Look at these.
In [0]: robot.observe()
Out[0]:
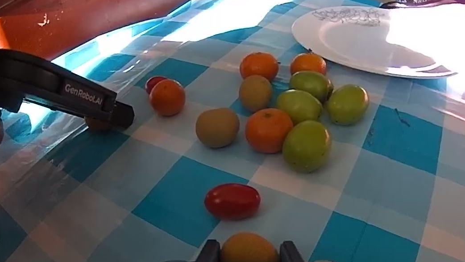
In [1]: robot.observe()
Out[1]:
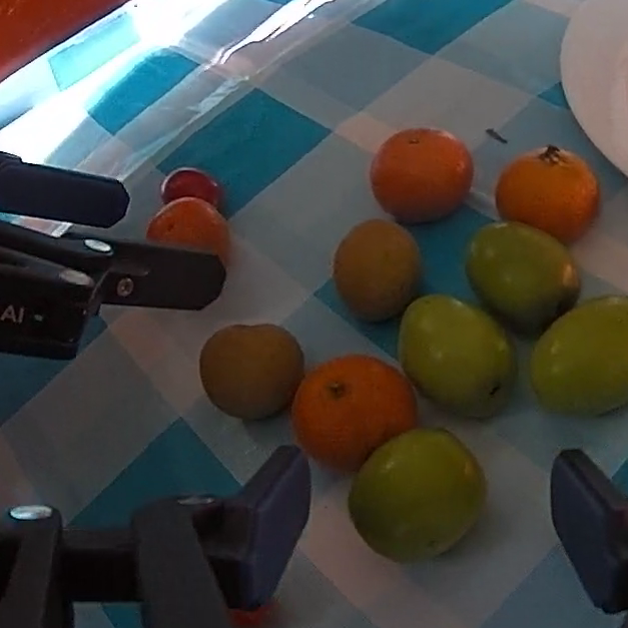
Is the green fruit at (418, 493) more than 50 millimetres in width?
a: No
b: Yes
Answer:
a: No
